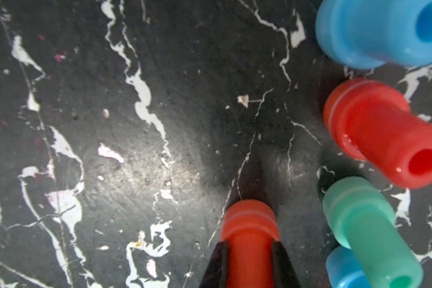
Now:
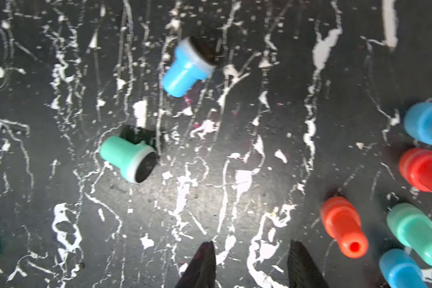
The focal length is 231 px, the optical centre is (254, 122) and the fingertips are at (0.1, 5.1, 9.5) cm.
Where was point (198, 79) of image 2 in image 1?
out of view
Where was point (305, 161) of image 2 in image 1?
[156, 151]
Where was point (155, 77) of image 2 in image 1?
out of view
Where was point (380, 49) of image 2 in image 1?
out of view
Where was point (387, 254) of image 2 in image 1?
[334, 254]
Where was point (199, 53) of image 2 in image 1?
out of view
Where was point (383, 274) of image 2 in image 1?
[331, 283]
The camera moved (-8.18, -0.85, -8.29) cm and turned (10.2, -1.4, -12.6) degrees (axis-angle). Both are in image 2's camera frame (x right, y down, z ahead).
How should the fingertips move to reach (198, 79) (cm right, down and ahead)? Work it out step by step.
In image 1: out of view, so can't triangulate
Estimated depth ≈ 16.9 cm
Right of the camera ≈ -4.0 cm
Down from the camera ≈ -2.9 cm
Offset = (right, down, depth) - fingertips = (-4.0, -2.9, 16.9) - (0.1, 5.1, 9.5) = (-4.1, -8.0, 7.4) cm
Would closing now pinch that exact spot? no
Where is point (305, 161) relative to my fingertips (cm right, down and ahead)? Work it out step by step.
In image 1: (156, 151)
Lens distortion: small
Corrected for the turn = (156, 151) rotated by (-10.2, 1.4, 12.6) degrees = (151, 171)
Parallax in x = 151 - 305 = -154 px
Pixels from centre = 151 - 254 = -103 px
Depth = (focal length · move right - pixels from centre · move ahead) / parallax = (231 · (-8.18) - (-103) · (-8.29)) / (-154) = (-1889.58 - 853.87) / (-154) = -2743.45 / (-154) = 17.8 cm
Right of the camera ≈ 4.0 cm
Down from the camera ≈ 2.8 cm
Offset = (right, down, depth) - fingertips = (4.0, 2.8, 17.8) - (0.1, 5.1, 9.5) = (3.9, -2.3, 8.3) cm
Would closing now pinch that exact spot? no
